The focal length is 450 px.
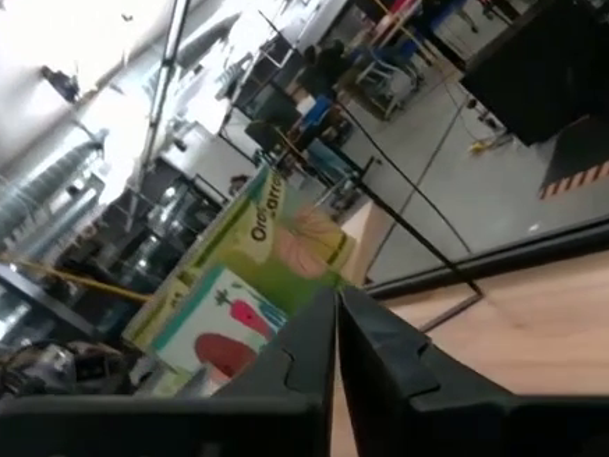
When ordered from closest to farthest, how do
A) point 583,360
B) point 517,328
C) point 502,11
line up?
point 583,360, point 517,328, point 502,11

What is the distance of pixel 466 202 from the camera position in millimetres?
2732

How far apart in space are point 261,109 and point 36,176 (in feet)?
7.558

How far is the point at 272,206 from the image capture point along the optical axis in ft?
1.028

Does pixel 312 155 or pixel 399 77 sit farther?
pixel 399 77

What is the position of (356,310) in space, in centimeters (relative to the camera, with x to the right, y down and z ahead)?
(1.0, 1.6, 9.0)

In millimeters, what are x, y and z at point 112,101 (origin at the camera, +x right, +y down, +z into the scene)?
(-1960, -1298, 4530)

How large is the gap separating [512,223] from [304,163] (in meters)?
3.029

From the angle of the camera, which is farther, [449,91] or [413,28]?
[449,91]

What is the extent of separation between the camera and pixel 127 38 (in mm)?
4223

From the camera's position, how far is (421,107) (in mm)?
5298

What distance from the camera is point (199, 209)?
492.9 centimetres

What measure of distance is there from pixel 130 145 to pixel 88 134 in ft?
1.382

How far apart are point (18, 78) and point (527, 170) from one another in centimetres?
371.5

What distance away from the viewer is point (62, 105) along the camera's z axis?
417.3 centimetres

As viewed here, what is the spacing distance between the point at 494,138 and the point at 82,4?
10.649ft

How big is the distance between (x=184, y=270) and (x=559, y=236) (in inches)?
12.23

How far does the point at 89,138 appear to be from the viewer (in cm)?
454.7

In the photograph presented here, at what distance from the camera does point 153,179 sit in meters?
4.830

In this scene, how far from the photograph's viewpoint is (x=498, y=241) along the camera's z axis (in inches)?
83.73

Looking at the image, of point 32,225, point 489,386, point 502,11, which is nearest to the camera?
point 489,386

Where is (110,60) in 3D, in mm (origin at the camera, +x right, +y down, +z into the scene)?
(-1871, -1621, 4284)
